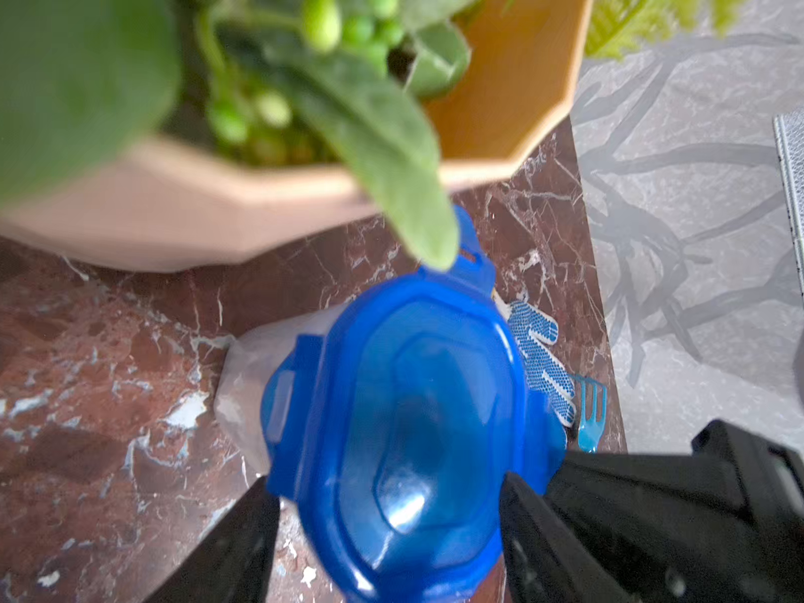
**i need the depth for the blue lid at column 408, row 417
(Unit: inches) A rough figure will do.**
4

